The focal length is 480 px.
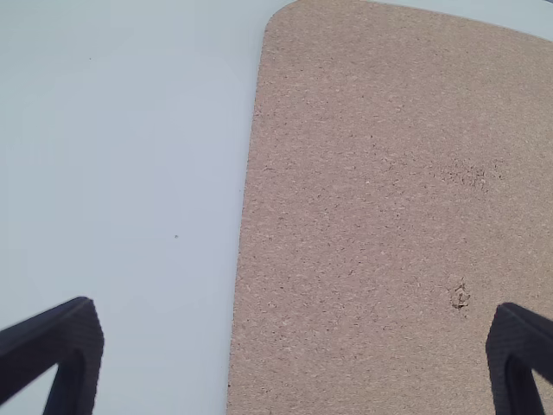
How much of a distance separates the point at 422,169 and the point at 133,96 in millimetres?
177

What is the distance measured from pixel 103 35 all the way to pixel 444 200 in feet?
0.800

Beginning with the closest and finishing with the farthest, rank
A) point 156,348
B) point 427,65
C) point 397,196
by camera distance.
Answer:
point 156,348 < point 397,196 < point 427,65

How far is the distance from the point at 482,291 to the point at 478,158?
7.8 centimetres

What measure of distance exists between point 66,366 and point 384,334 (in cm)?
18.3

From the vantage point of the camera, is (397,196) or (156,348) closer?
(156,348)

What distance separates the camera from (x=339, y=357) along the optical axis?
23.6 cm

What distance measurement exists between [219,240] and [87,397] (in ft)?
0.545

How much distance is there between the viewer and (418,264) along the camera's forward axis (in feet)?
0.812

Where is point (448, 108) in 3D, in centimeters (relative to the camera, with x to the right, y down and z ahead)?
(9.1, -6.5, 27.0)

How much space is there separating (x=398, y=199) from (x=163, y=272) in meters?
0.133

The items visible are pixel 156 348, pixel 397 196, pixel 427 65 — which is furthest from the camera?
pixel 427 65

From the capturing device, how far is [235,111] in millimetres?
267

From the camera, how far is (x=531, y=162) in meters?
0.264

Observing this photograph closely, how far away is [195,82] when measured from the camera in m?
0.270

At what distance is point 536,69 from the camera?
0.925ft

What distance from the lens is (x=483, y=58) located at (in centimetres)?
28.1

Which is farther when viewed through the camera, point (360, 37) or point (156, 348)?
point (360, 37)

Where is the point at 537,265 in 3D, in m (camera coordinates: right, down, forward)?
(0.143, 0.030, 0.250)

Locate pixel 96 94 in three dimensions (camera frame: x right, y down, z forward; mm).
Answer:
(-127, -77, 268)

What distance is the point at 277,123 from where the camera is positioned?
10.39 inches

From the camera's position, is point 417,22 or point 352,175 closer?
point 352,175

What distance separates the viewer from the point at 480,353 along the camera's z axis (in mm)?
238
